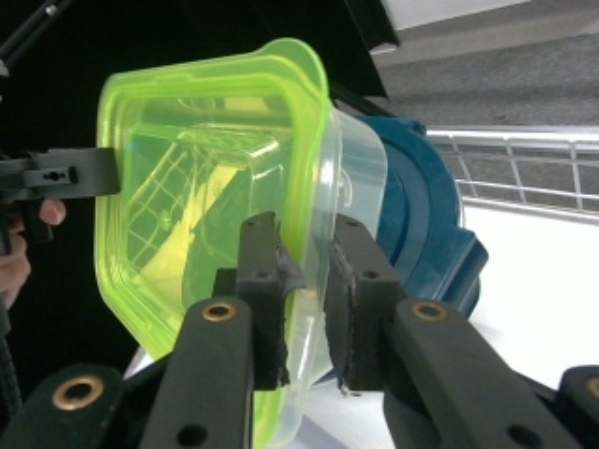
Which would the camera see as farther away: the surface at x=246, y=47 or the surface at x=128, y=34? surface at x=246, y=47
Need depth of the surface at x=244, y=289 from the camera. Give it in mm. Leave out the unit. 73
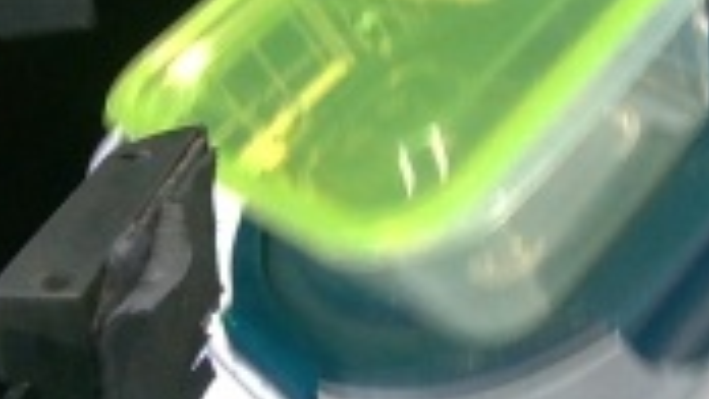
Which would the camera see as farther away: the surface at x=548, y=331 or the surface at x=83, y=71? surface at x=83, y=71
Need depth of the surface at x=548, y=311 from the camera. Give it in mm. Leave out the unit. 191
